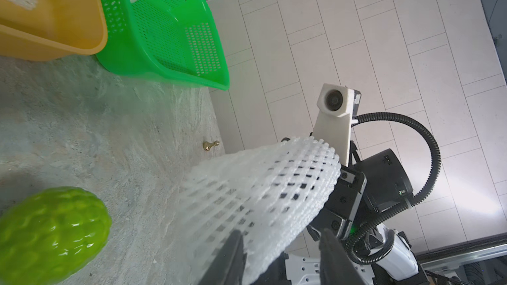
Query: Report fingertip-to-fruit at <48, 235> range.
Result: It measures 19.8 centimeters.
